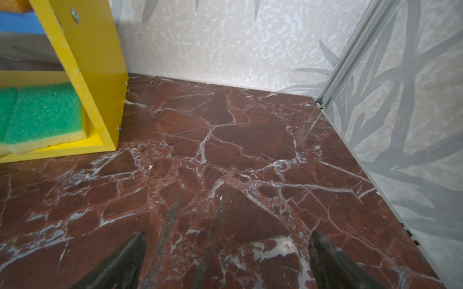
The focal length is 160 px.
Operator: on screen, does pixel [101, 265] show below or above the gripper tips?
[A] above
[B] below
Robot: B
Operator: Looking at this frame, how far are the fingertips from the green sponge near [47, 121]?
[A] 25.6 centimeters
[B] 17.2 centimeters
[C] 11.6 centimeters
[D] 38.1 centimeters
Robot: A
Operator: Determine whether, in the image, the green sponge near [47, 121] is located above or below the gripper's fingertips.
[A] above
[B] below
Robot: A
